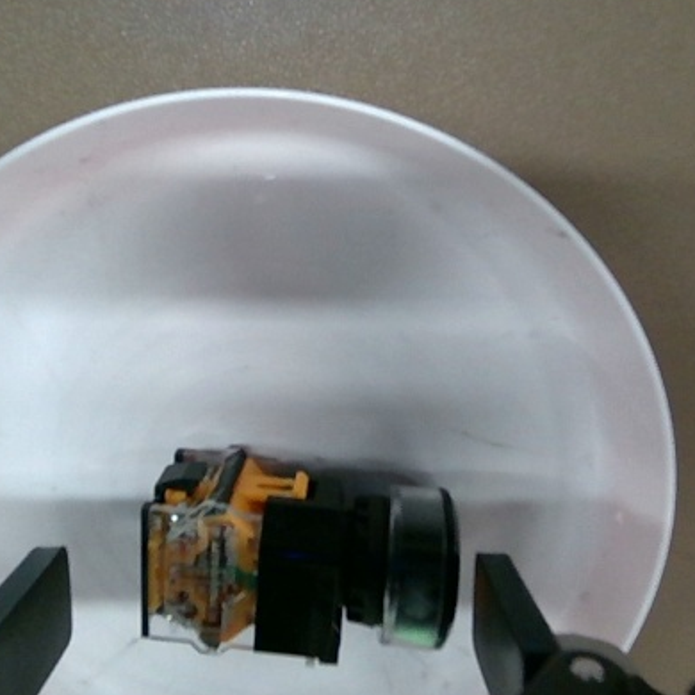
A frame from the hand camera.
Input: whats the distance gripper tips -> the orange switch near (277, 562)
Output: Looks like 0.9 in.
